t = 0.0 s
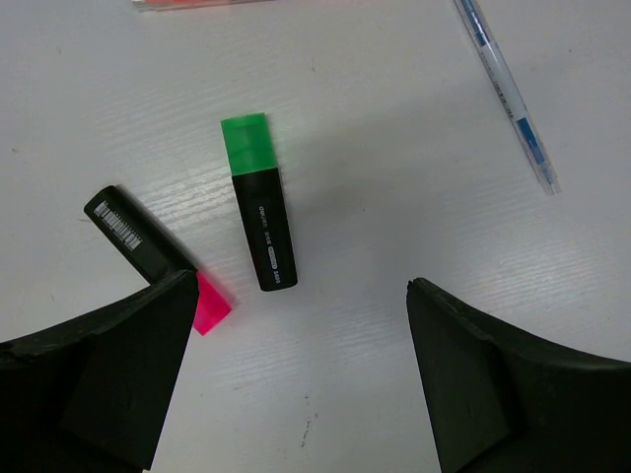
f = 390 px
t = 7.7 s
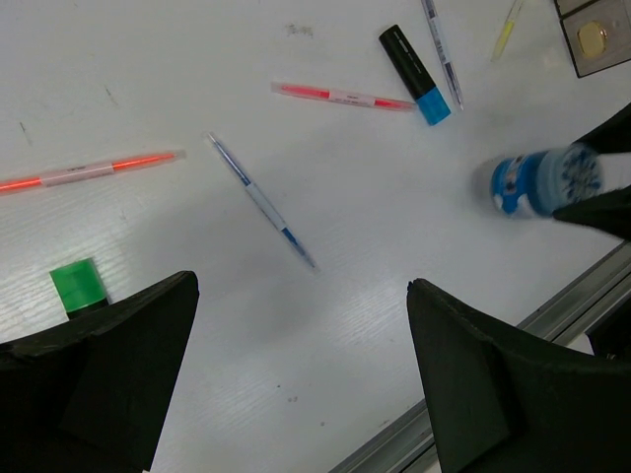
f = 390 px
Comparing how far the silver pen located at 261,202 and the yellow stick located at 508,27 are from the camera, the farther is the yellow stick.
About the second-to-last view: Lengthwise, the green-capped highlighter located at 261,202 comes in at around 10 centimeters.
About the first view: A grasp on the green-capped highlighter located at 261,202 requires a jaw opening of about 3 centimeters.
